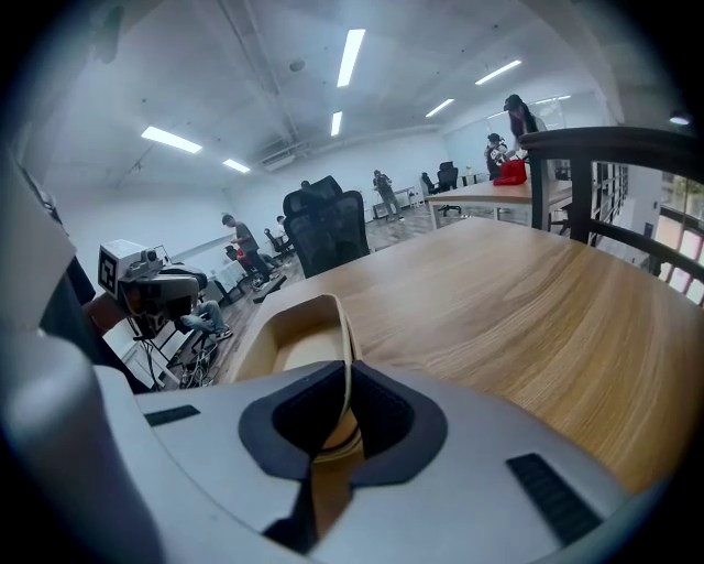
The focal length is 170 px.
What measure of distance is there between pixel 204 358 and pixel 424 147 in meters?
7.739

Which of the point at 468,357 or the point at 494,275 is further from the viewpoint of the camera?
the point at 494,275

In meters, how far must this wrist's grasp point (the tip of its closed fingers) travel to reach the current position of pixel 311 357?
0.070

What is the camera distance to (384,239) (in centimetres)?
344.3

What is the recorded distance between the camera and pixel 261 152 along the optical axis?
146.66 inches

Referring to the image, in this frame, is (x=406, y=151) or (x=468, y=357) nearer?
(x=468, y=357)

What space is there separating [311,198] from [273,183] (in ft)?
15.841

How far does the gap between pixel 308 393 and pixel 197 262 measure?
4.416m

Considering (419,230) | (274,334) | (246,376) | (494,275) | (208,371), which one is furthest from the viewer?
(419,230)

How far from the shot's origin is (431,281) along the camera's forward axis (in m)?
0.295

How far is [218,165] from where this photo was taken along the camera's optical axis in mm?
3099

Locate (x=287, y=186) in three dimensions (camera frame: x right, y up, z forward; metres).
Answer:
(-1.921, 2.857, 4.597)

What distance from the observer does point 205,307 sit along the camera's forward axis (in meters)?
1.896

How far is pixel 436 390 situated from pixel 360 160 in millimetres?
5949

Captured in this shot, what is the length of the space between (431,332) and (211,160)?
513.6 cm

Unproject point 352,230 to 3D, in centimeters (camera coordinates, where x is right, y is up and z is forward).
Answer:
(1.6, 29.1, 98.0)

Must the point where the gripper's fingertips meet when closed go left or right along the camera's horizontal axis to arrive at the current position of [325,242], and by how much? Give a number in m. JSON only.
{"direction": "left", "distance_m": 0.146}

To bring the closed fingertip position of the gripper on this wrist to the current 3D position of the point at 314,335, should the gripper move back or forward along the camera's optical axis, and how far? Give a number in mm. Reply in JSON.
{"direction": "forward", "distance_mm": 84}

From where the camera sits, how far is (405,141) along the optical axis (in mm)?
4512

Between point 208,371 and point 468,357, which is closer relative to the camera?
point 468,357

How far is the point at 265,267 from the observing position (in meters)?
3.253

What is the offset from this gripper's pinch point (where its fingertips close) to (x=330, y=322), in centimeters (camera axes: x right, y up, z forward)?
(-1.6, 0.1, 8.9)

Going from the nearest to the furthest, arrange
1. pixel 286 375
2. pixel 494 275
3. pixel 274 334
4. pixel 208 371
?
pixel 286 375 → pixel 274 334 → pixel 494 275 → pixel 208 371

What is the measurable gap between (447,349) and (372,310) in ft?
0.463

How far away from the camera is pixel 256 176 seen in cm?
428.5

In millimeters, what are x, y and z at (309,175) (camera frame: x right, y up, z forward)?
(-1240, 3196, 4598)

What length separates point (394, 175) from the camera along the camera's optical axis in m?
4.906
